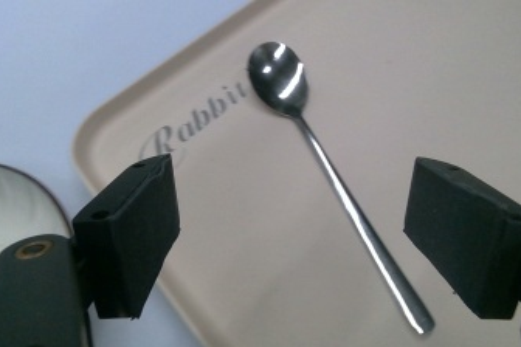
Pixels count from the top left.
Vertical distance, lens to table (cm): 16.8
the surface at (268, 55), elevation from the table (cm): 1.9
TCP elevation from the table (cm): 7.5
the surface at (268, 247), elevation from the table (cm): 0.0
